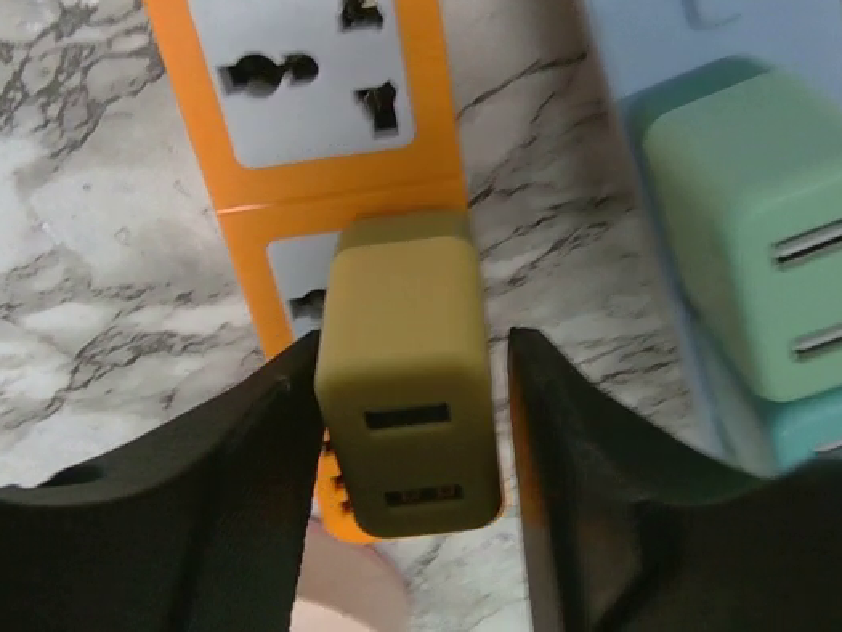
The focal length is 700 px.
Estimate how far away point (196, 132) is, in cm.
12.6
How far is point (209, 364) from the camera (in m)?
0.19
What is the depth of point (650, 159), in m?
0.12
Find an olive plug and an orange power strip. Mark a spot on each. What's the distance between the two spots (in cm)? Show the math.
Olive plug: pixel (408, 376), depth: about 10.3 cm
Orange power strip: pixel (303, 55), depth: about 12.2 cm
Offset in the image plane: about 5.7 cm
Depth offset = 12.2 - 10.3 = 1.9 cm
Straight-line distance = sqrt(offset in the image plane^2 + depth offset^2) = sqrt(5.7^2 + 1.9^2) = 6.0 cm
